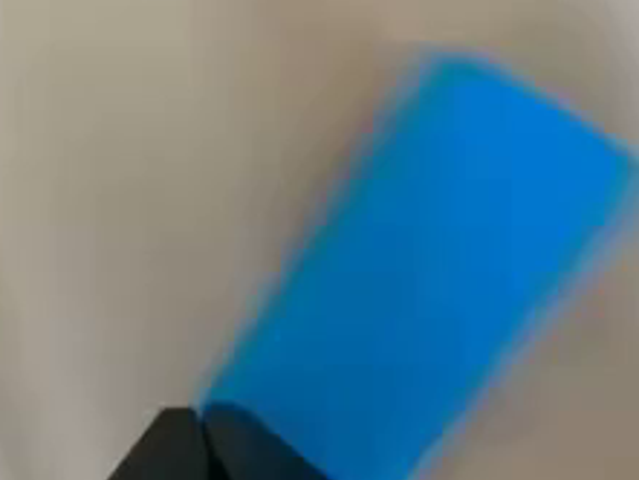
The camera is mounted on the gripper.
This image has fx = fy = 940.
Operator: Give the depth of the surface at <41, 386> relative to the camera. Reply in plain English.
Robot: 12.9 cm from the camera.
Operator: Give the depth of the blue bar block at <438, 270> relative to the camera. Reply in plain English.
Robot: That's 11.2 cm.
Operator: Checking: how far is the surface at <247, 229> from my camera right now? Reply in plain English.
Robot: It's 12.2 cm away.
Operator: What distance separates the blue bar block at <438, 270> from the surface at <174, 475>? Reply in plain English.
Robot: Somewhere around 4.2 cm.
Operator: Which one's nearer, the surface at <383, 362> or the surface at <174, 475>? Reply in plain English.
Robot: The surface at <174, 475>.
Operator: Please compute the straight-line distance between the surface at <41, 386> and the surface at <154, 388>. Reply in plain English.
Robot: Somewhere around 1.7 cm.
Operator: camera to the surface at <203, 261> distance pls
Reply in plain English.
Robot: 12.4 cm or so.
